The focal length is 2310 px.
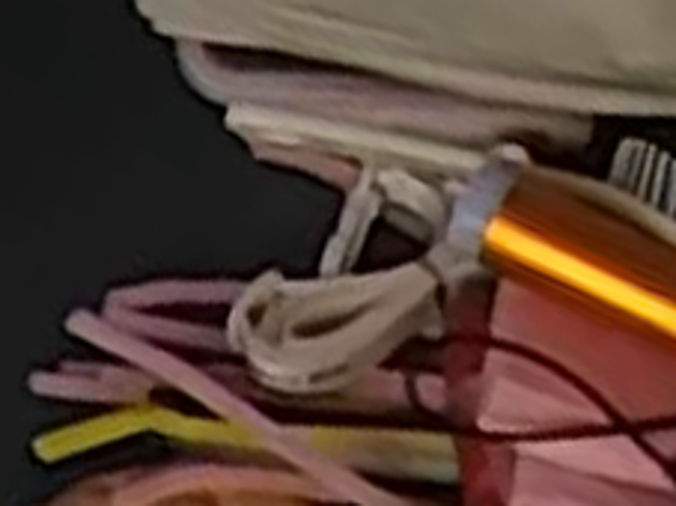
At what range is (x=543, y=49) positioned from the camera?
2.260ft

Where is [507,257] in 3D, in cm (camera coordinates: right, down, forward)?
(4.8, 0.1, 64.6)

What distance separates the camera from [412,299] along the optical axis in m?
0.716

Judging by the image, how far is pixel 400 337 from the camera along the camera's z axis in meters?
0.721

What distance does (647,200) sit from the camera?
2.150 feet

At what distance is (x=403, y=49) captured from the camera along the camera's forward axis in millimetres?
689

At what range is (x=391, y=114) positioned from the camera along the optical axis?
70.8 centimetres

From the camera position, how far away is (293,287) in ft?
2.346

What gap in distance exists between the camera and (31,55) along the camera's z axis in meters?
0.937

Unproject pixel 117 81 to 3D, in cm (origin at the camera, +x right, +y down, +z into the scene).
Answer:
(-8.8, -6.8, 92.7)

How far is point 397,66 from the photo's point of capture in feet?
2.271

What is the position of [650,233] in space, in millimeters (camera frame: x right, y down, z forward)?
(89, -5, 650)
